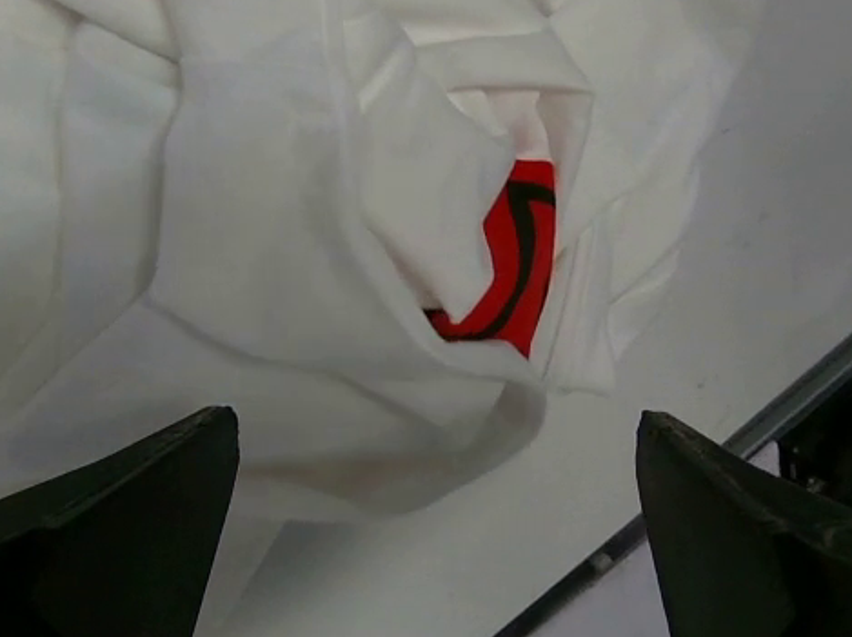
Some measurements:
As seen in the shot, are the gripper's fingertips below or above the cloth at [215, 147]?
In the shot, the gripper's fingertips are below the cloth at [215, 147].

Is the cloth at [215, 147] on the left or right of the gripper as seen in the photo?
Left, that's it.

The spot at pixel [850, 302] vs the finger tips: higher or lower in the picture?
In the picture, the spot at pixel [850, 302] appears higher than the finger tips.

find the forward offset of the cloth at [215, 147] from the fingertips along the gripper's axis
Something like 7.9 cm.

